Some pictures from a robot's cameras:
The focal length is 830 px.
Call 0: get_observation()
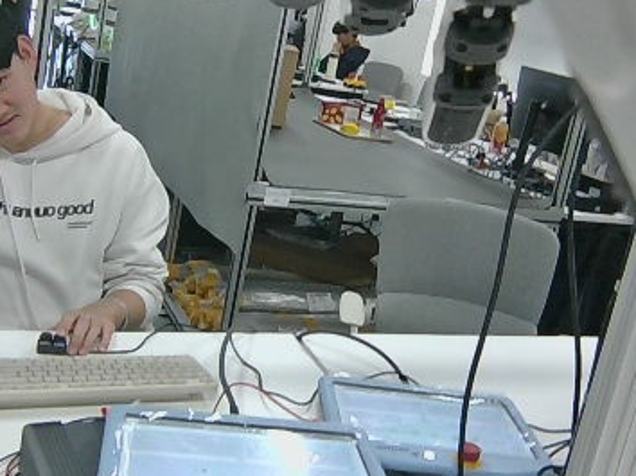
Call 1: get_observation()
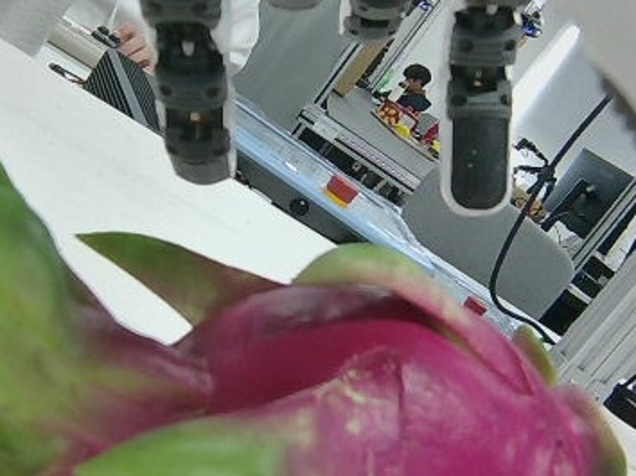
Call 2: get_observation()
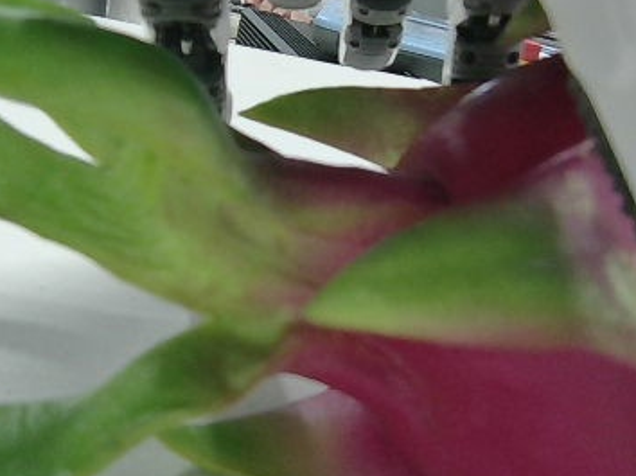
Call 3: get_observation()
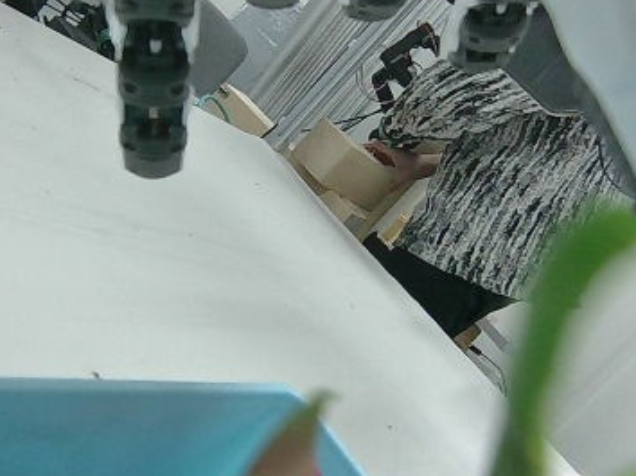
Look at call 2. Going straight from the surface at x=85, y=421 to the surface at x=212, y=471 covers 0.06 m.
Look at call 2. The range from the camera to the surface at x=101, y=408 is 0.12 m.
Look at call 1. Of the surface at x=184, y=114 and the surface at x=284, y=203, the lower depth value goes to the surface at x=184, y=114.
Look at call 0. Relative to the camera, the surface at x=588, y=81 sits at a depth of 0.08 m.
